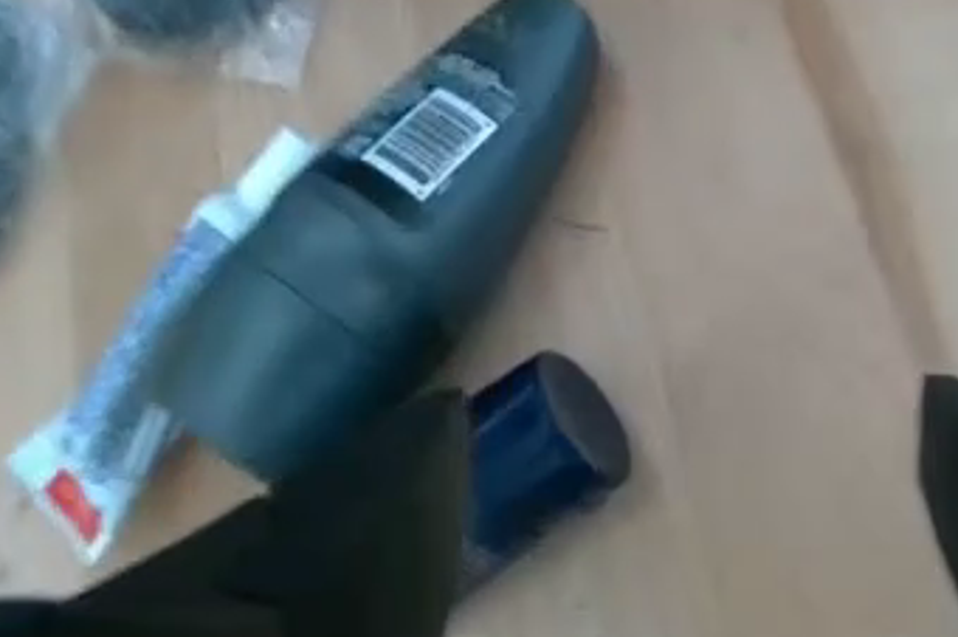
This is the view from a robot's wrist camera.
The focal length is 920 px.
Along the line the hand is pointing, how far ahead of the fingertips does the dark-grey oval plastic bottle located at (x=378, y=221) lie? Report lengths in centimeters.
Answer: 6 centimeters.
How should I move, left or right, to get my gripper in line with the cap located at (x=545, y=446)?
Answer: Left.
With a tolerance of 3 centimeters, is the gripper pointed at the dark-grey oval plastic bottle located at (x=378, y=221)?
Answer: No.
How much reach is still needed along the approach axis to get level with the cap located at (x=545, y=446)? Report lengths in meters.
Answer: 0.04 meters.
